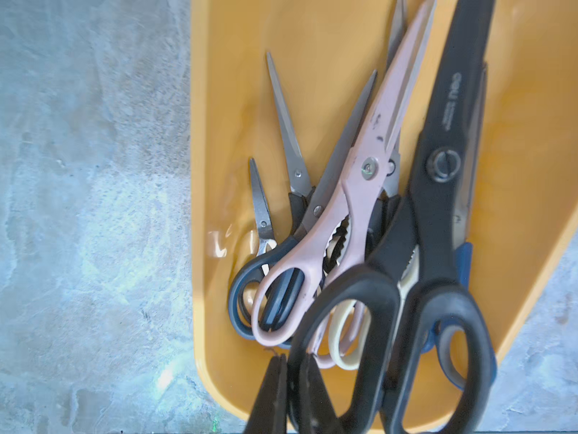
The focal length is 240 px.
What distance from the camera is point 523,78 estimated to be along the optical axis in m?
0.129

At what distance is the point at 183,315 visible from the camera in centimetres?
19.3

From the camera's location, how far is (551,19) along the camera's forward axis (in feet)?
0.386

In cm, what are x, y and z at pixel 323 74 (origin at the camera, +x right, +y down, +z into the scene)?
(2.0, -7.5, 13.9)

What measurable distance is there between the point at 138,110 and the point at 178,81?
0.029m

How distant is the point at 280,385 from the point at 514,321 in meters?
0.123

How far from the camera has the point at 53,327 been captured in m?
0.197

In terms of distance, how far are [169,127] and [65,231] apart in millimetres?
104

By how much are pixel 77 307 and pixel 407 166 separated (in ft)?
0.857

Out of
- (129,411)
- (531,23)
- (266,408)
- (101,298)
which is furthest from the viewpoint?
(129,411)

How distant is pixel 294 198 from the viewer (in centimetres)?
15.4

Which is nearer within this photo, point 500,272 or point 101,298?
point 500,272

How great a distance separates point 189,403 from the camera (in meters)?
0.224

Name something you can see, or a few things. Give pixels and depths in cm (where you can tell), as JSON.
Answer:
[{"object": "big black scissors", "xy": [443, 168]}, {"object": "yellow storage box", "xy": [543, 151], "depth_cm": 11.4}]

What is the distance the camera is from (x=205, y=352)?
4.80 inches

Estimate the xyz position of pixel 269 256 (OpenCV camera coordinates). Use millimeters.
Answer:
(-12, 23, 148)

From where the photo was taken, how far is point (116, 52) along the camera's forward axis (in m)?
0.139

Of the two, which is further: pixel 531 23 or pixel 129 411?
pixel 129 411
